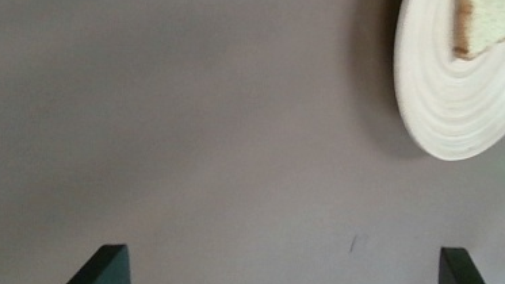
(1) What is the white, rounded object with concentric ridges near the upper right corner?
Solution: It appears to be a white plate, only partly in view.
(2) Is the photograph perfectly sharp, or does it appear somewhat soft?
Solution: The photograph appears somewhat soft and slightly blurred.
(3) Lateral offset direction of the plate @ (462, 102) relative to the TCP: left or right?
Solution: Right.
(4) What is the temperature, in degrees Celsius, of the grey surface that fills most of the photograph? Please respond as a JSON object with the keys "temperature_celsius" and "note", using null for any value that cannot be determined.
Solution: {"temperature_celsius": null, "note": "The temperature of the surface cannot be determined from a photograph."}
